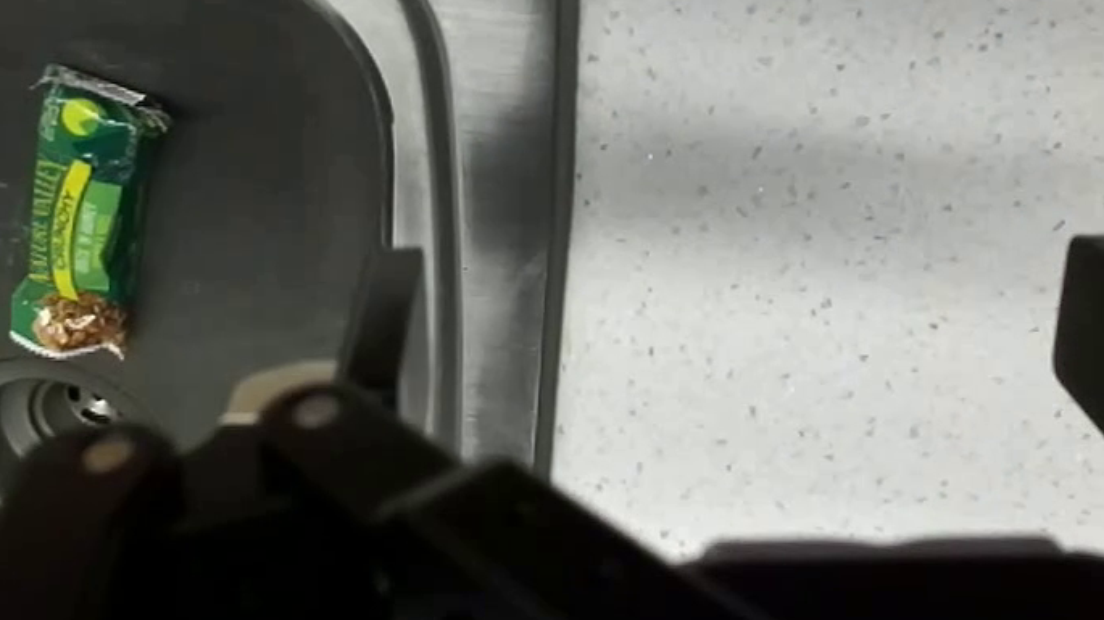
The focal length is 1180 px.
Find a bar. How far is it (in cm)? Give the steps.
Position in the image: (87, 213)
Endpoints: (29, 206), (138, 228)
Size in the image = √((138 - 29)² + (228 - 206)²) = 111 px
Physical size ≈ 4.1 cm
Depth = focal length · physical size / size in the image = 1180 · 4.1 / 111 = 43.6 cm
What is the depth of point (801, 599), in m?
0.089
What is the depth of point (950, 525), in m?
0.361
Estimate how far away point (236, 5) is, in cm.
44.1
